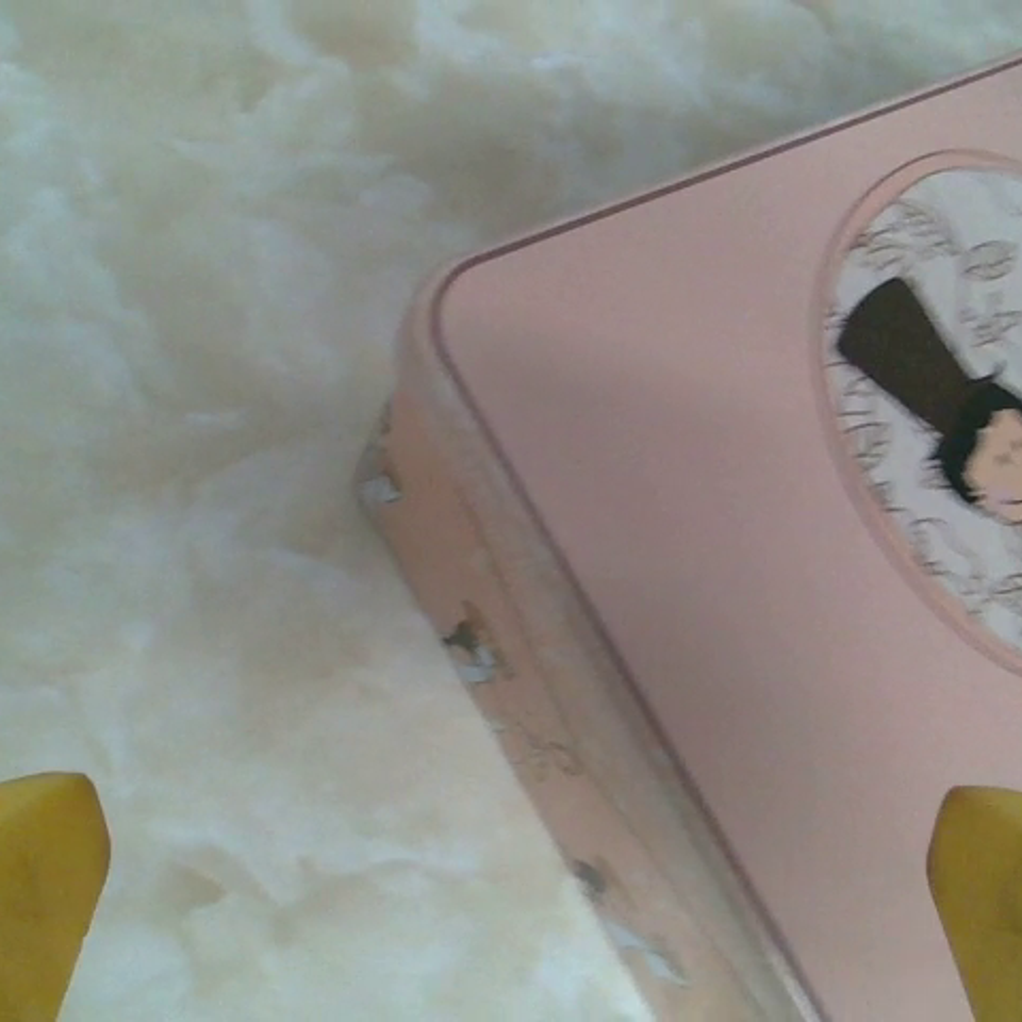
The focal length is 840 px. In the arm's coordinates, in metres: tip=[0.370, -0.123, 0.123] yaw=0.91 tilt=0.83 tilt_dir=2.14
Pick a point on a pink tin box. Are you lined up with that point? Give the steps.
Pink tin box: pixel (784, 477)
Spot straight below the gripper: (352, 803)
Error right in the picture ≈ 0.057 m
Error up in the picture ≈ 0.057 m
Picture right, in the arm's axes = (cos(yaw), sin(yaw)) = (cos(0.91), sin(0.91)) = (0.614, 0.790)
Picture up, in the arm's axes = (-sin(yaw), cos(yaw)) = (-0.790, 0.614)
Move = error right × picture right + error up × picture up = 0.057 × (0.614, 0.790) + 0.057 × (-0.790, 0.614) = (-0.010, 0.080) m
Goal = tip + move = (0.370, -0.123) + (-0.010, 0.080) = (0.360, -0.043) m
Length of the move = √((-0.010)² + 0.080²) = 0.081 m
Lined up (within 0.02 m)? 0.081 ≥ 0.02, so no
